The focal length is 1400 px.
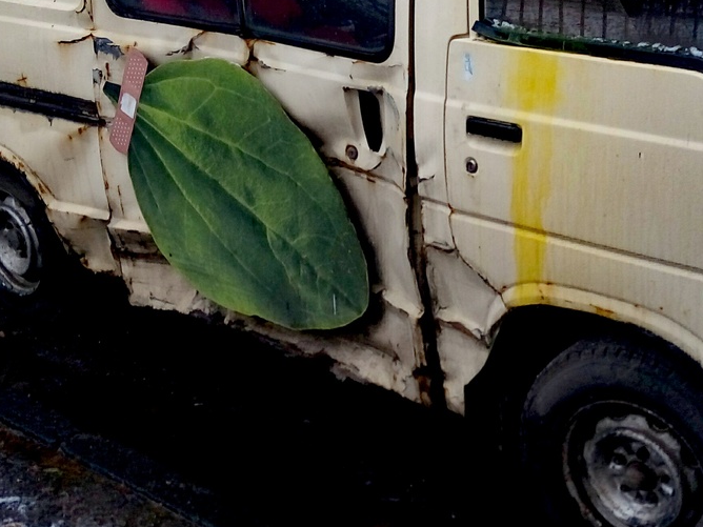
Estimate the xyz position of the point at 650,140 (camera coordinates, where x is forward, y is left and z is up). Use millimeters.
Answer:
(3120, -679, 279)

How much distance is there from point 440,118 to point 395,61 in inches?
8.2

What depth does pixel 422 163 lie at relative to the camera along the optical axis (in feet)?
11.9

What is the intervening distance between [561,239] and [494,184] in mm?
231

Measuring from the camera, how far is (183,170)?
430 centimetres

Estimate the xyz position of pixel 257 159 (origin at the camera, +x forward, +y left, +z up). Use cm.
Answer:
(405, 27, 30)

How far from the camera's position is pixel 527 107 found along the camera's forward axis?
3345 millimetres

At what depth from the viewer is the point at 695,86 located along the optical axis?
3026 mm

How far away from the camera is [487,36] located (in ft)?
11.2

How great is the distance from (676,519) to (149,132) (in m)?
1.99

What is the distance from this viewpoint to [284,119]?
3949mm

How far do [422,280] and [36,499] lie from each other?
139 centimetres

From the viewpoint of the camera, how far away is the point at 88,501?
168 inches

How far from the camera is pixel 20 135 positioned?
4.97 metres

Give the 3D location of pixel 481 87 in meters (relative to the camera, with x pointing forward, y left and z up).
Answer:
(3.43, -0.32, 0.44)

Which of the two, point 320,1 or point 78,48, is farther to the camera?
point 78,48

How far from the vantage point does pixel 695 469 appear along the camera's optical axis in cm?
336

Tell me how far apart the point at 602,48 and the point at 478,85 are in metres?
0.37

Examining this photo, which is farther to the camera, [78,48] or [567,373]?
[78,48]

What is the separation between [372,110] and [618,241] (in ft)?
2.72
